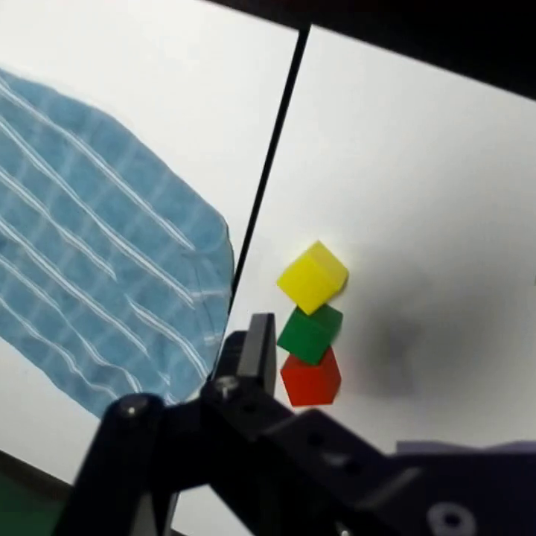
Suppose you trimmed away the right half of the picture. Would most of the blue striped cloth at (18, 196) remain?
yes

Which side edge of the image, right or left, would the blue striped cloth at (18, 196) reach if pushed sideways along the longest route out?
right

